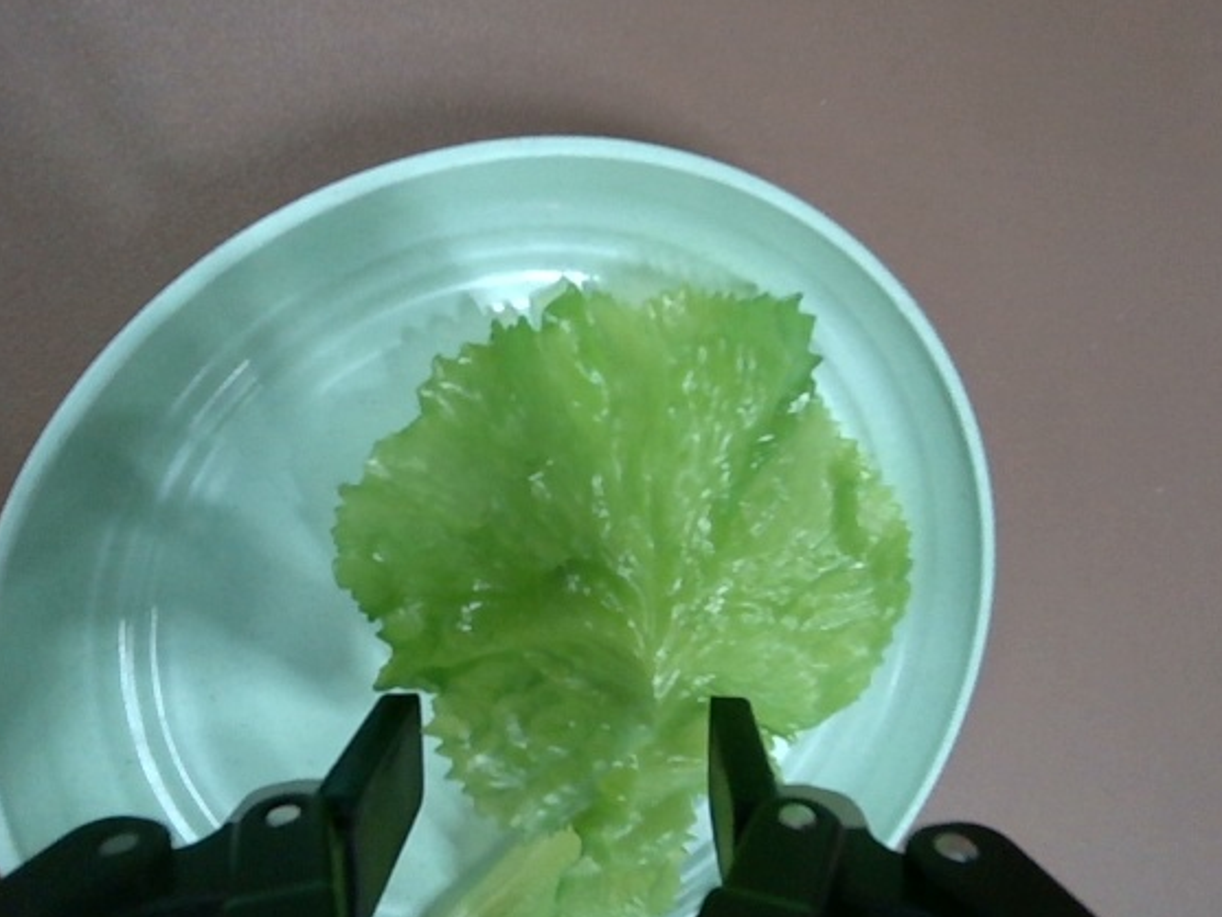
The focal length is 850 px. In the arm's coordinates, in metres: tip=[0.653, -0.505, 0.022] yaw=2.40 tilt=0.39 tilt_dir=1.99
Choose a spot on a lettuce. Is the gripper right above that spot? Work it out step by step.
Lettuce: at (624, 569)
Spot straight below the gripper: (563, 769)
Error right in the image ~ 0.014 m
Error up in the image ~ 0.040 m
Image right, in the arm's axes = (cos(yaw), sin(yaw)) = (cos(2.40), sin(2.40)) = (-0.737, 0.675)
Image up, in the arm's axes = (-sin(yaw), cos(yaw)) = (-0.675, -0.737)
Move = error right * image right + error up * image up = 0.014 * (-0.737, 0.675) + 0.040 * (-0.675, -0.737) = (-0.037, -0.020) m
New position = tip + move = (0.653, -0.505) + (-0.037, -0.020) = (0.616, -0.525) m
Length of the move = sqrt((-0.037)**2 + (-0.020)**2) = 0.042 m
Lined up (within 0.02 m)? 0.042 >= 0.02, so no
